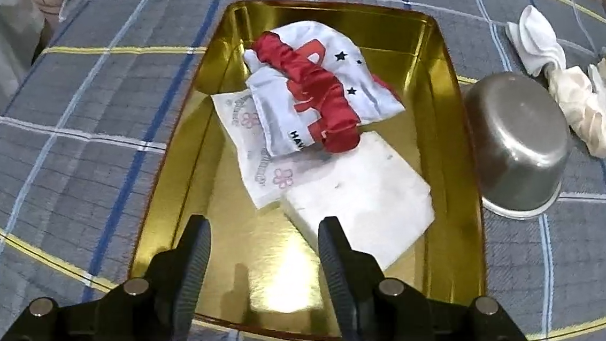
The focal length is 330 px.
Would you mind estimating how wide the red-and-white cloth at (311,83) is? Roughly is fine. 3 inches
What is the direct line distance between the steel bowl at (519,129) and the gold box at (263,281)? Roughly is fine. 8 inches
